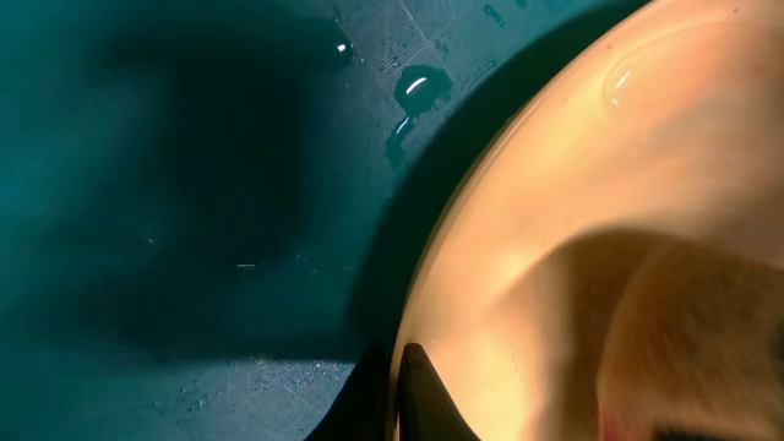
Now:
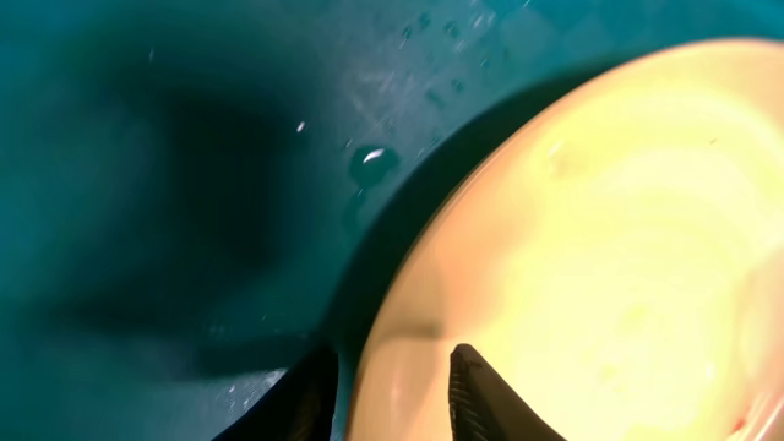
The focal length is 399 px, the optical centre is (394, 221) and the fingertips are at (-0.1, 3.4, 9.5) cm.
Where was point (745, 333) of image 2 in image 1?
out of view
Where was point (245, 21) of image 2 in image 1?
out of view
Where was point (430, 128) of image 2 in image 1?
[488, 47]
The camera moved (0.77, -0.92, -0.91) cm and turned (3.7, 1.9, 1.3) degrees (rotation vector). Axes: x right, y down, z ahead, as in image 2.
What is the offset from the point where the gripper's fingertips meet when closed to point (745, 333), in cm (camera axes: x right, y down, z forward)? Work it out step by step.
In image 1: out of view, so can't triangulate
Depth ≈ 12.4 cm
Right of the camera ≈ 11.1 cm
Down from the camera ≈ 3.5 cm
From the fingertips = (right, down, depth) - fingertips = (11.1, 3.5, 12.4) - (-0.1, 3.4, 9.5) = (11.2, 0.1, 2.9) cm
Between the fingers? no
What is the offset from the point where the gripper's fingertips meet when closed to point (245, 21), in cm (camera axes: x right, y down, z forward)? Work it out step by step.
In image 1: out of view, so can't triangulate
Depth ≈ 8.2 cm
Right of the camera = (x - centre x) * depth / focal length = (245 - 394) * 8.2 / 399 = -3.1 cm
Down from the camera = (y - centre y) * depth / focal length = (21 - 221) * 8.2 / 399 = -4.1 cm
From the fingertips = (right, down, depth) - fingertips = (-3.1, -4.1, 8.2) - (-0.1, 3.4, 9.5) = (-3.0, -7.5, -1.3) cm
Between the fingers? no
